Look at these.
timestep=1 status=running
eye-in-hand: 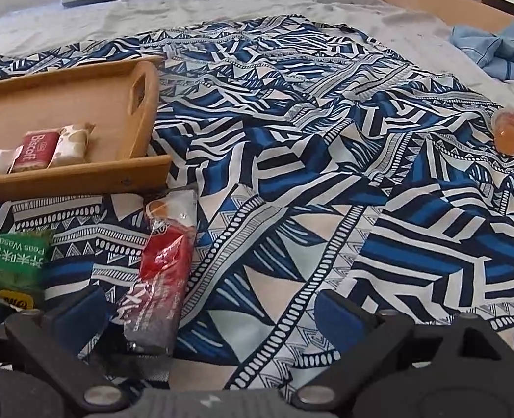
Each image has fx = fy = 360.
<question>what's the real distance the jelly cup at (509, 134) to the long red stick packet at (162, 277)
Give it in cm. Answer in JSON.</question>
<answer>{"result_cm": 34.9}</answer>
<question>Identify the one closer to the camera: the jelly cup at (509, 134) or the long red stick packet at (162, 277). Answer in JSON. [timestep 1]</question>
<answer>{"result": "long red stick packet"}</answer>
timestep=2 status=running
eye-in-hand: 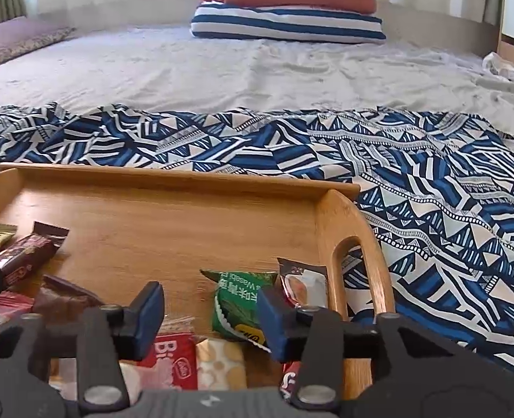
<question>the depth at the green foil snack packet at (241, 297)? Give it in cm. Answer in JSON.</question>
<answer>{"result_cm": 20.5}</answer>
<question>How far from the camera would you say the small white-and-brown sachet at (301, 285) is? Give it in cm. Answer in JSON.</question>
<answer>{"result_cm": 22.6}</answer>
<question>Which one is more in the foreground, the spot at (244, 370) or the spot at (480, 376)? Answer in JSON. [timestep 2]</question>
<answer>{"result": "spot at (480, 376)"}</answer>
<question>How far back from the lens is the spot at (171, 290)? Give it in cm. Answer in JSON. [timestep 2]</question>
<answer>{"result_cm": 23.5}</answer>
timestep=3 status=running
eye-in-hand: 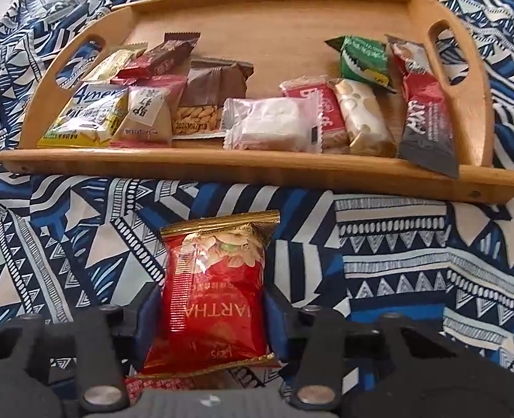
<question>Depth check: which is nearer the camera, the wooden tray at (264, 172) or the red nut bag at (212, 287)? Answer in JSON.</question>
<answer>{"result": "red nut bag"}</answer>
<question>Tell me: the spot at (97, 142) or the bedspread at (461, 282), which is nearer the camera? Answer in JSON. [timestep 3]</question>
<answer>{"result": "bedspread at (461, 282)"}</answer>
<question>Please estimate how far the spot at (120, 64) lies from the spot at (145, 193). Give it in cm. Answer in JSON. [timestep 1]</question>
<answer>{"result_cm": 24.7}</answer>
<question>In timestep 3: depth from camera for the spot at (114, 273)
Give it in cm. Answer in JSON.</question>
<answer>{"result_cm": 19.5}</answer>
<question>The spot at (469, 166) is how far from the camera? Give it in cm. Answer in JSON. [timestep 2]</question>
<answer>{"result_cm": 41.5}</answer>
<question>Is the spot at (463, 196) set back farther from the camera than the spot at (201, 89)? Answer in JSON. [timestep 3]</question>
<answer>{"result": false}</answer>
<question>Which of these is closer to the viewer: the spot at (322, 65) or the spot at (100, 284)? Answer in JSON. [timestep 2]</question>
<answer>{"result": "spot at (100, 284)"}</answer>
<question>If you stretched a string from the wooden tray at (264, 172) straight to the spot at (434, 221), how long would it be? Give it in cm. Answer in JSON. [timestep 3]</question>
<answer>{"result_cm": 9.7}</answer>
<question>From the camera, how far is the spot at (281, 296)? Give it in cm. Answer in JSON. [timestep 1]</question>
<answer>{"result_cm": 17.1}</answer>
